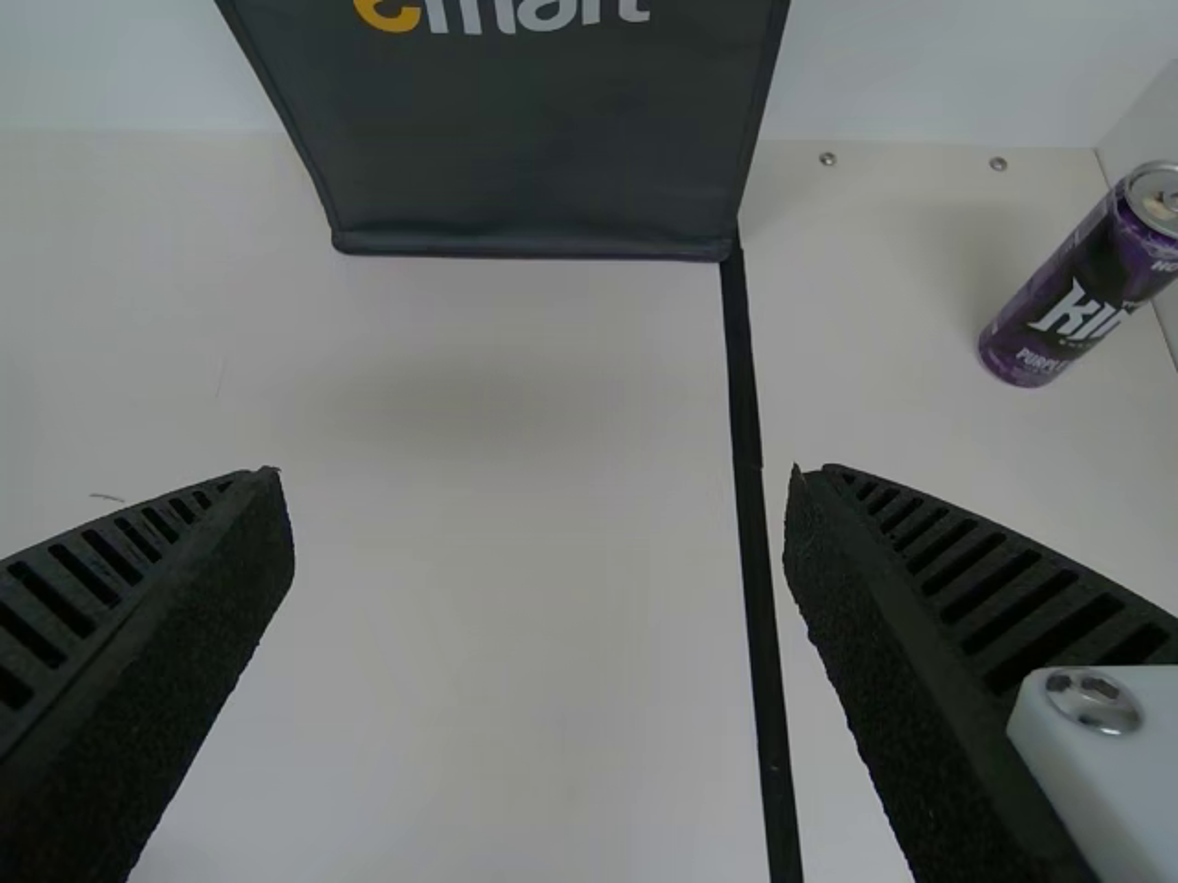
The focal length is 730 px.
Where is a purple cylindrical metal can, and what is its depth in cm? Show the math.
Pixel: (1118, 258)
Edge pixels: (1061, 247), (1132, 311)
Size in pixels = sqrt((1132 - 1061)^2 + (311 - 247)^2) = 96 px
Physical size ≈ 5.3 cm
Depth = focal length * physical size / size in pixels = 730 * 5.3 / 96 = 40.3 cm
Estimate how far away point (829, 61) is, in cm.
53.7
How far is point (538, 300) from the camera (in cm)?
52.3
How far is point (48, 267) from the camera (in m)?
0.528
